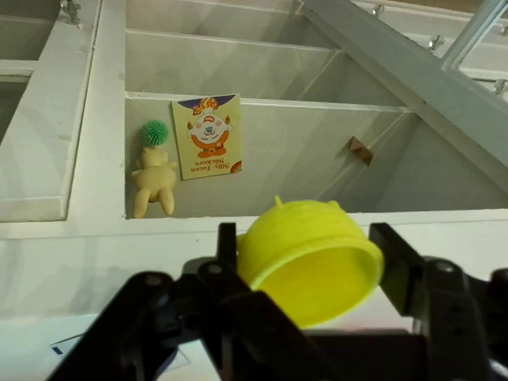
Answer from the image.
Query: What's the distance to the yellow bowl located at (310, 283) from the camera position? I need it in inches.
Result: around 6.9 inches
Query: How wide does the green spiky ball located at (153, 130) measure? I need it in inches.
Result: around 1.5 inches
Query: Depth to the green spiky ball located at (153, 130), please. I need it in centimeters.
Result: around 56.1 centimeters
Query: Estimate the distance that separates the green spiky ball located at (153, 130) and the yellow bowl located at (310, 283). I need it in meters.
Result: around 0.435 meters
